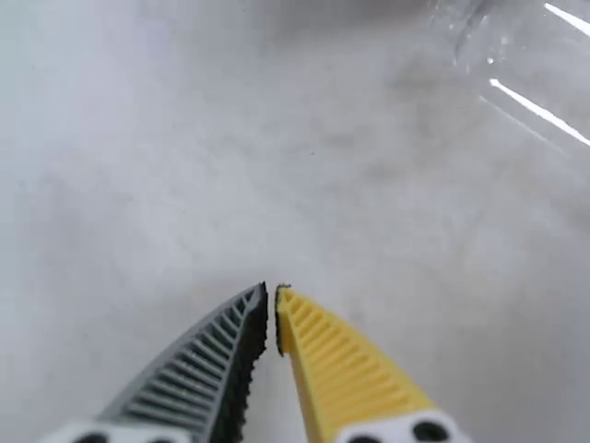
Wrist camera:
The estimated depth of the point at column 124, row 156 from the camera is 185mm.
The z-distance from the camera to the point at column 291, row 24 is 190mm.
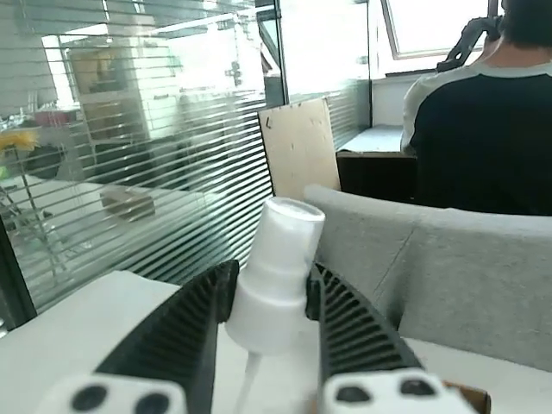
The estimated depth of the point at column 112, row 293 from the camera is 727mm.
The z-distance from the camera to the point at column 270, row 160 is 1242mm.
